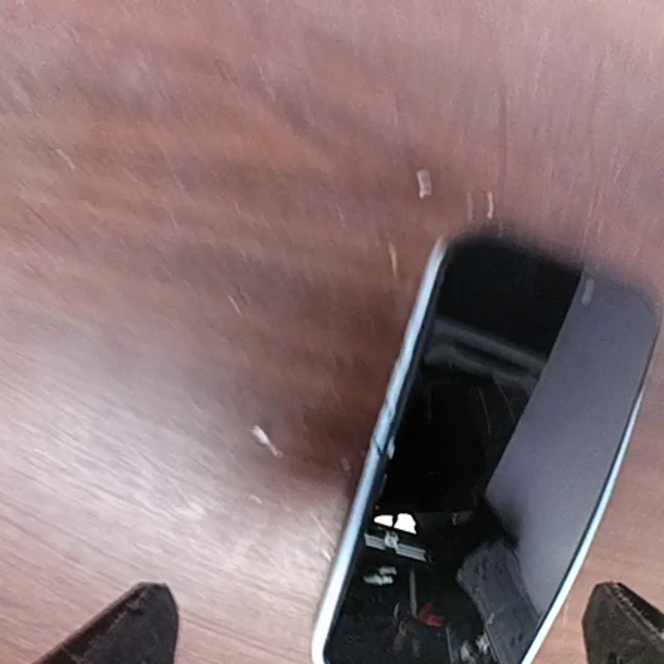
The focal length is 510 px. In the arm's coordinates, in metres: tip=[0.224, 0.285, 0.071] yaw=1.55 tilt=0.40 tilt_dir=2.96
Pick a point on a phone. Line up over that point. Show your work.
Phone: pixel (503, 428)
Going straight down, the gripper lands at: (369, 537)
Error right in the image ≈ 0.039 m
Error up in the image ≈ 0.032 m
Image right, in the arm's axes = (cos(yaw), sin(yaw)) = (cos(1.55), sin(1.55)) = (0.021, 1.000)
Image up, in the arm's axes = (-sin(yaw), cos(yaw)) = (-1.000, 0.021)
Move = error right × image right + error up × image up = 0.039 × (0.021, 1.000) + 0.032 × (-1.000, 0.021) = (-0.031, 0.040) m
New position = tip + move = (0.224, 0.285) + (-0.031, 0.040) = (0.193, 0.325) m
Distance to move = √((-0.031)² + 0.040²) = 0.051 m
Lined up before moving (within 0.02 m)? 0.051 ≥ 0.02, so no
